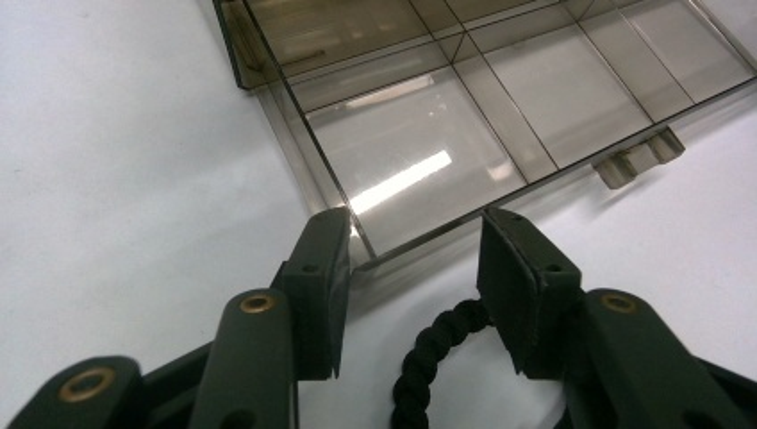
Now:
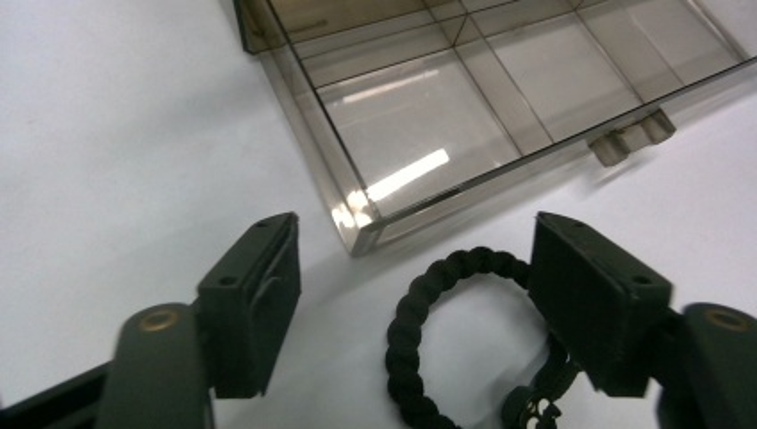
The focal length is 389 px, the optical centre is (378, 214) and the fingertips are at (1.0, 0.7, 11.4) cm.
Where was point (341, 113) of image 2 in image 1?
[334, 137]
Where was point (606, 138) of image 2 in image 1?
[611, 160]
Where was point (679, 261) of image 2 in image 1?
[700, 299]
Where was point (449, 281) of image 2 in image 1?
[457, 336]
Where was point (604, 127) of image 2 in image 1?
[609, 151]
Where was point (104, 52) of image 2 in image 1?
[93, 93]
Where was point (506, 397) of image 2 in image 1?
out of view
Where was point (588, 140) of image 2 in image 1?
[593, 163]
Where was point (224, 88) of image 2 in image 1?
[218, 127]
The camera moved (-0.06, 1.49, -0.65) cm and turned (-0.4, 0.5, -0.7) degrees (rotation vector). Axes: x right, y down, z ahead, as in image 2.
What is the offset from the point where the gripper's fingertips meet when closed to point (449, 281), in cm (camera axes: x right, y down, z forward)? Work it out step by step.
Match in image 1: (457, 336)
Lens distortion: small
Without the rotation = (457, 336) rotated by (0.4, -0.5, 0.7) degrees = (452, 334)
Disparity in y = 334 − 281 = 53 px
Pixels from centre = 334 − 214 = 120 px
Depth = (focal length × move down − pixels from centre × move ahead) ÷ disparity = (389 × 1.49 − 120 × (-0.65)) ÷ 53 = (579.61 − (-78)) ÷ 53 = 657.61 ÷ 53 = 12.4 cm
Right of the camera = (x − centre x) × depth ÷ focal length = (449 − 378) × 12.4 ÷ 389 = 2.3 cm
Down from the camera = (y − centre y) × depth ÷ focal length = (281 − 214) × 12.4 ÷ 389 = 2.1 cm
Offset = (right, down, depth) − fingertips = (2.3, 2.1, 12.4) − (1.0, 0.7, 11.4) = (1.3, 1.4, 1.0) cm
Between the fingers? maybe
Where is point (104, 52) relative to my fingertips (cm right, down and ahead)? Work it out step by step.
Match in image 1: (93, 93)
Lens distortion: small
Without the rotation = (93, 93) rotated by (0.4, -0.5, 0.7) degrees = (89, 86)
Disparity in y = 86 − 52 = 34 px
Pixels from centre = 86 − 214 = -128 px
Depth = (focal length × move down − pixels from centre × move ahead) ÷ disparity = (389 × 1.49 − (-128) × (-0.65)) ÷ 34 = (579.61 − 83.2) ÷ 34 = 496.41 ÷ 34 = 14.6 cm
Right of the camera ≈ -10.4 cm
Down from the camera ≈ -6.2 cm
Offset = (right, down, depth) − fingertips = (-10.4, -6.2, 14.6) − (1.0, 0.7, 11.4) = (-11.4, -6.9, 3.2) cm
Between the fingers? no
